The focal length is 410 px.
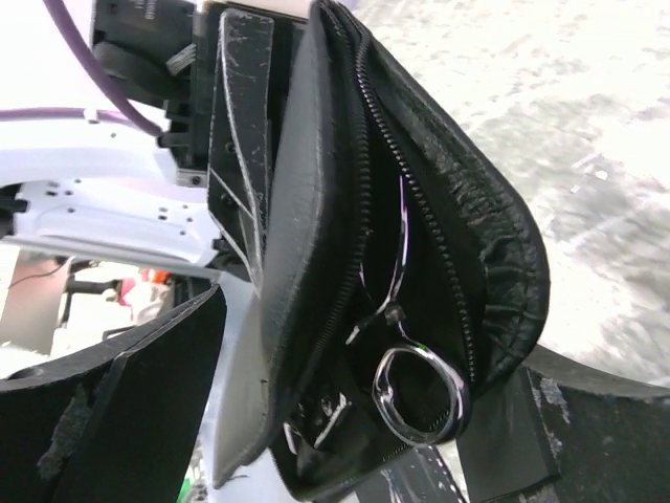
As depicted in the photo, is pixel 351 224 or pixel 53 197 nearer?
pixel 351 224

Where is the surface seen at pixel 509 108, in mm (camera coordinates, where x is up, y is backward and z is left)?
(128, -374, -152)

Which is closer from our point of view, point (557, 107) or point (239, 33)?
point (239, 33)

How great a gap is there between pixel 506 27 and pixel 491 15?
3.0 cm

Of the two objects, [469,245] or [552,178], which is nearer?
[469,245]

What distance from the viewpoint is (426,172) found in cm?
8.5

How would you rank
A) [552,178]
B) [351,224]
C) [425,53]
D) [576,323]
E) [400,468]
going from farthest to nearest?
[425,53] > [400,468] > [552,178] > [576,323] > [351,224]

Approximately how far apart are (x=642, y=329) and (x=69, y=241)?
1.680ft

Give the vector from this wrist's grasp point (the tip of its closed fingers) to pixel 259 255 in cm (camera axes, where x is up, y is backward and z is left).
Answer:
(1.6, -2.2, 2.9)

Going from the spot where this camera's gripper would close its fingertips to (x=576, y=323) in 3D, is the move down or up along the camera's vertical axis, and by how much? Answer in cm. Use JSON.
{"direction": "down", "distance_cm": 3.4}

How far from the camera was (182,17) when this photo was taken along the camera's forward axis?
0.791 ft

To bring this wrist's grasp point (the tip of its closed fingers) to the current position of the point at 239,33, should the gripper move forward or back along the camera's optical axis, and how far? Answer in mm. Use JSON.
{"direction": "forward", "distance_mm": 26}

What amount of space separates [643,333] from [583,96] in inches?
7.22

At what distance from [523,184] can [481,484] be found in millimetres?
294

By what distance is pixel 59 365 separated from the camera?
0.261 ft

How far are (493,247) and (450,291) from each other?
12mm

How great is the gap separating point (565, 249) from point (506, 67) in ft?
0.625

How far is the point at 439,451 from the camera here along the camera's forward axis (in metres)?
0.360

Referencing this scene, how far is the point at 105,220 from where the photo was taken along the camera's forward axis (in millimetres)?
431

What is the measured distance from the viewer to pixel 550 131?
0.336 meters

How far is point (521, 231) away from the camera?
0.078 m

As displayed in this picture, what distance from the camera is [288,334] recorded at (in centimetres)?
8.6

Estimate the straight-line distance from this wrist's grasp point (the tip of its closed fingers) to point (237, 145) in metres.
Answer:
0.082

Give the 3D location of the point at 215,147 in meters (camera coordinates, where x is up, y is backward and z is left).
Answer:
(0.051, -0.204, 0.063)

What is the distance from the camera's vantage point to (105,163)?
337mm

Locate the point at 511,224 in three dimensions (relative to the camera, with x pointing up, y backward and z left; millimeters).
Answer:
(5, -79, -33)

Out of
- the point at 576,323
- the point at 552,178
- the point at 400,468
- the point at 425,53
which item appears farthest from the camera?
the point at 425,53
